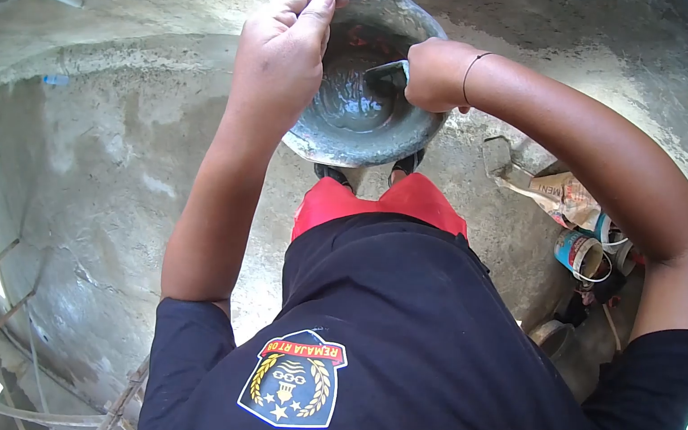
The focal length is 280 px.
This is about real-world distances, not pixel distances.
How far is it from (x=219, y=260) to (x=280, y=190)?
1.076 m

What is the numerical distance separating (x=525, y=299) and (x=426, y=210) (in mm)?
1568

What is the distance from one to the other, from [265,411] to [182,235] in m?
0.174

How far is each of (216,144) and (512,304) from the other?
1.979m

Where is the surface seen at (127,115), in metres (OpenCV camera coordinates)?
(-1.172, -0.565, 1.096)

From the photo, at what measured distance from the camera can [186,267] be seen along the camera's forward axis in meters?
0.241

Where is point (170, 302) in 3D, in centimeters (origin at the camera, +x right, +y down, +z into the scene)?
(-19.1, 9.4, 25.1)

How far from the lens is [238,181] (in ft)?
0.623

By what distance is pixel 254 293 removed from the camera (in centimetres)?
144.8

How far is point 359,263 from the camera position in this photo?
31.6 centimetres

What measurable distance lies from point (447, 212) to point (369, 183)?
0.745m

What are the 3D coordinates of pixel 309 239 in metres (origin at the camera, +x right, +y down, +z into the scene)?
(-0.060, 0.042, 0.481)

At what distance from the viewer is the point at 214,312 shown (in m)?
0.271

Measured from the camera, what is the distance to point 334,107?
1.745 feet

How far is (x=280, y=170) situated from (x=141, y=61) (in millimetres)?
1007

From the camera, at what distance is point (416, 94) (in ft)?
0.823

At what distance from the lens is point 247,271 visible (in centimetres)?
140.5

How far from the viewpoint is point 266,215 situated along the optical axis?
1.345 metres
